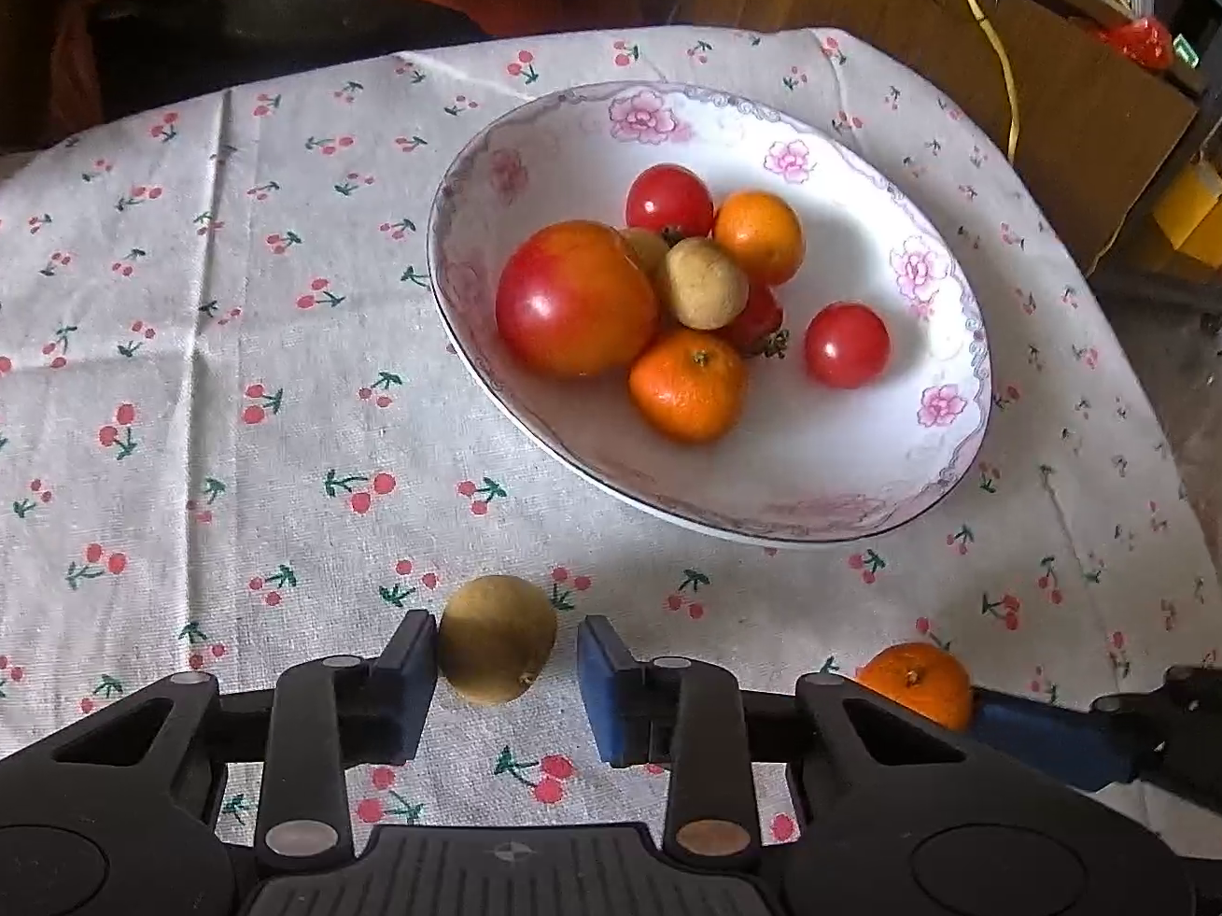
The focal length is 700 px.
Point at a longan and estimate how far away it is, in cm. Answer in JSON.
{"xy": [498, 638], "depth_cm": 14.6}
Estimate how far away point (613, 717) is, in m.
0.11
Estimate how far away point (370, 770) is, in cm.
15.3
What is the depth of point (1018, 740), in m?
0.13
